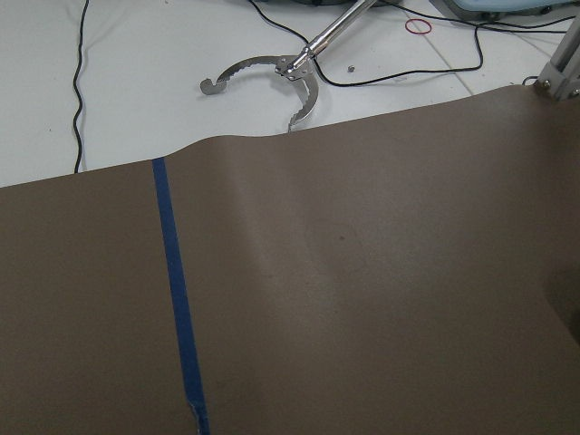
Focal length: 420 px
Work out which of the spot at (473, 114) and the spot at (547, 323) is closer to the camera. the spot at (547, 323)
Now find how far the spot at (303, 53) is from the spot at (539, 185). 35.1 cm
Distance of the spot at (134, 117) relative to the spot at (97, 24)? 23.1 cm
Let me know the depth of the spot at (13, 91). 54.9 cm
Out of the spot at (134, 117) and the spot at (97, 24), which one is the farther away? the spot at (97, 24)
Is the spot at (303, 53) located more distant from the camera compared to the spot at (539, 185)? yes
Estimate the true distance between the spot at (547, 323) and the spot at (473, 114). 20.0 cm
